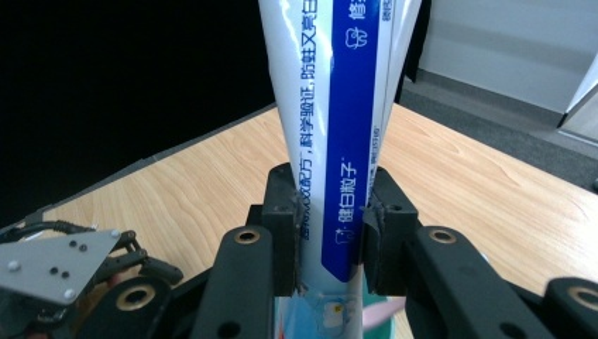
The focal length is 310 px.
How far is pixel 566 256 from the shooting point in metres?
0.302

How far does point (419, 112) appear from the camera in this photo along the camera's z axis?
5.282ft

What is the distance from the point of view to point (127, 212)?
1.347ft

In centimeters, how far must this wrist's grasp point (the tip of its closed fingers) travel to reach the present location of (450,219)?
29.1

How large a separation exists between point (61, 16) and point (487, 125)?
162.9 centimetres

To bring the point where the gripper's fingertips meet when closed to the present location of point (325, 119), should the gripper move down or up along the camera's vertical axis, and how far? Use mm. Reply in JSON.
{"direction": "up", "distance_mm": 18}

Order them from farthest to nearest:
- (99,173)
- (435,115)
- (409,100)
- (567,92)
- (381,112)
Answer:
1. (409,100)
2. (435,115)
3. (567,92)
4. (99,173)
5. (381,112)

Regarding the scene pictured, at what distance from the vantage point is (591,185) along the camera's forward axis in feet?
3.750

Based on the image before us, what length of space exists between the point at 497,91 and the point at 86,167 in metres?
1.684

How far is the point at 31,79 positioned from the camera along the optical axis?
0.541 metres

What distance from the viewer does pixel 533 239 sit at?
1.043 feet

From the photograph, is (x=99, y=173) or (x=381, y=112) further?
(x=99, y=173)

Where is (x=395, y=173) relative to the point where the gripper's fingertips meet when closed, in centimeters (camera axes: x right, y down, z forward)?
(12.2, -0.1, 30.0)

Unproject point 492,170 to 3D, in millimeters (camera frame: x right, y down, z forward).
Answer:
(253, 1, 396)

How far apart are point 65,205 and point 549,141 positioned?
5.607ft

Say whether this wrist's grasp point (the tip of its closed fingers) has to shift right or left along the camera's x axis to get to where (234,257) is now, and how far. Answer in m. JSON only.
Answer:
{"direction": "left", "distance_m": 0.022}

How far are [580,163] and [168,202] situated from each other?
1.549m

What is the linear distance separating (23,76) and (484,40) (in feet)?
5.470

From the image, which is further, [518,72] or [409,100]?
[409,100]

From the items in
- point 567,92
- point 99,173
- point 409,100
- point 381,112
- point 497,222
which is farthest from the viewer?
point 409,100

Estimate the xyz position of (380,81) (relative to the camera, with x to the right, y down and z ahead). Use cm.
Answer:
(1.8, -2.0, 6.9)

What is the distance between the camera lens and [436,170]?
16.03 inches

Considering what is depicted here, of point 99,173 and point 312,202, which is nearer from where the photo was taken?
point 312,202

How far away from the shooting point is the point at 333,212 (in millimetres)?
81

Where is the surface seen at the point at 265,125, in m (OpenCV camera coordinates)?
(-0.056, -0.076, 0.529)

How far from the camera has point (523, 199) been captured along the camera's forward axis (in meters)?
0.357

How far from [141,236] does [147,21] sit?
0.455m
